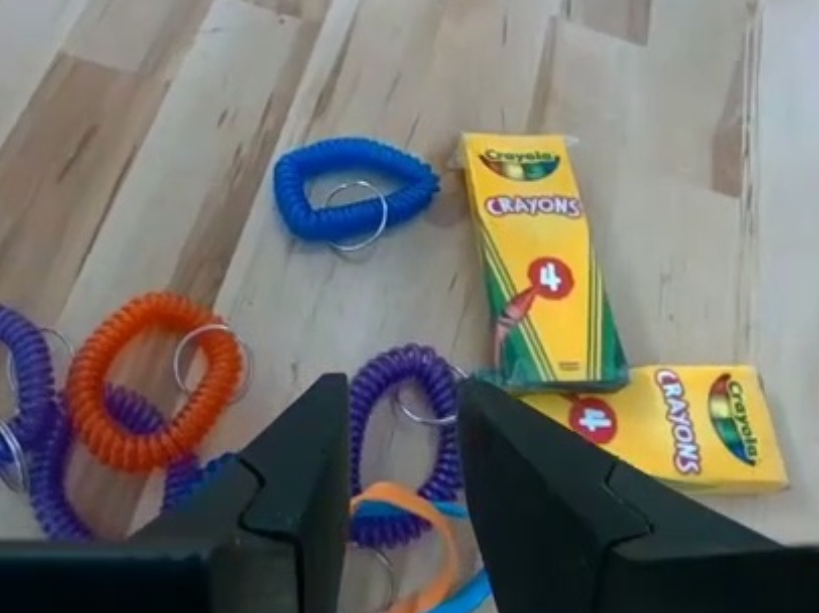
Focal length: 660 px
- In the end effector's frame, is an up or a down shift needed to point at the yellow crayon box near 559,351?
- Shift down.
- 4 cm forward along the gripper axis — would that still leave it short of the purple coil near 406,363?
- Yes
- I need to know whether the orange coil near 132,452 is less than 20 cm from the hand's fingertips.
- Yes
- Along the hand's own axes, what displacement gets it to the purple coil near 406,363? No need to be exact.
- In the end effector's own frame, reaching the purple coil near 406,363 takes a move of 1 cm right, 3 cm down and 9 cm forward.
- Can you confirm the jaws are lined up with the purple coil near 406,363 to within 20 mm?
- No
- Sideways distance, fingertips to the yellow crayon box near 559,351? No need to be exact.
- About 6 cm right.
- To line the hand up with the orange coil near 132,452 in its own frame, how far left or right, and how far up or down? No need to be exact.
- It's 7 cm left and 4 cm down in the gripper's frame.
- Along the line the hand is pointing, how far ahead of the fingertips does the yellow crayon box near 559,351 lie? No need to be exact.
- It's 8 cm.
